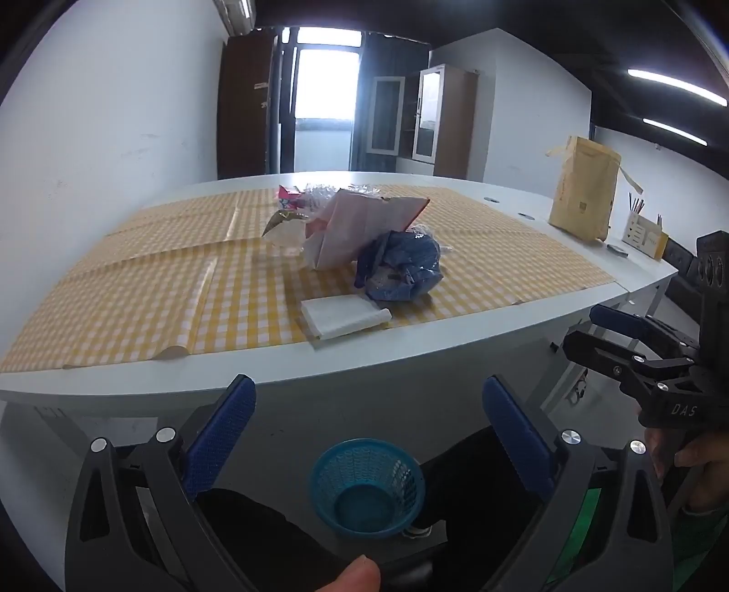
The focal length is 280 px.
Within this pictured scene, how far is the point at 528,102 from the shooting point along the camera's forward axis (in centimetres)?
195.2

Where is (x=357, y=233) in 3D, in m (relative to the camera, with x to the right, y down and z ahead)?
(-0.010, -0.077, 0.303)

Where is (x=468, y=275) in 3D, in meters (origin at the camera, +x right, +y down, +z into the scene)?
(0.148, -0.040, 0.392)

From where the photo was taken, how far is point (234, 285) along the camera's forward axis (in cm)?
31.9

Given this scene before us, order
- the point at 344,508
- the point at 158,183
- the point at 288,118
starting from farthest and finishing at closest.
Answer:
the point at 288,118 > the point at 158,183 > the point at 344,508

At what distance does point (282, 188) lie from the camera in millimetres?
336

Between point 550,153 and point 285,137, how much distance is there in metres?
3.16

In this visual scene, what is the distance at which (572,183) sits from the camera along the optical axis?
2.117ft

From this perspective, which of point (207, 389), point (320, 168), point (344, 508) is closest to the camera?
point (207, 389)

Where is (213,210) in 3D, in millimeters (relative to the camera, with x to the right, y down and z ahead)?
(-393, -236, 611)

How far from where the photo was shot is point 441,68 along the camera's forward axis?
76.15 inches

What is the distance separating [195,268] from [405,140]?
3254 mm

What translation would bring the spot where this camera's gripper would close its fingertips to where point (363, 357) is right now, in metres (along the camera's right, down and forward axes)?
(-0.003, 0.012, 0.109)

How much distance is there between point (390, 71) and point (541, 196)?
8.610ft

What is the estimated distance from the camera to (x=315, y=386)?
0.22 m

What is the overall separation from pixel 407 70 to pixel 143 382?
398.0 centimetres

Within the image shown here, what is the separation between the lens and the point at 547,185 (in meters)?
2.54

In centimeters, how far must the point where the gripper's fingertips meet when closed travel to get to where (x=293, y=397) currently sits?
11.9

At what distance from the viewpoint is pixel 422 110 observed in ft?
8.01

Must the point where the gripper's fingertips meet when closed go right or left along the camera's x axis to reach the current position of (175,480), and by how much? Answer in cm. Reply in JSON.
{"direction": "left", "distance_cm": 4.9}

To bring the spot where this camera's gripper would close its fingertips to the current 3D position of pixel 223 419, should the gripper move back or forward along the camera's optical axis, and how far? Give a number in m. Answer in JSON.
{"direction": "back", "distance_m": 0.048}

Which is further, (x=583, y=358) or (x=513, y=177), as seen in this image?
(x=513, y=177)

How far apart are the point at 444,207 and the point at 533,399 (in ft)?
1.95

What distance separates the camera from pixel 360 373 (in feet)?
0.77

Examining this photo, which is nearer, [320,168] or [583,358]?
[583,358]

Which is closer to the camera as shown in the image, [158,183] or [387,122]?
[158,183]

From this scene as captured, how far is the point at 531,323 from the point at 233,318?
1.117 ft
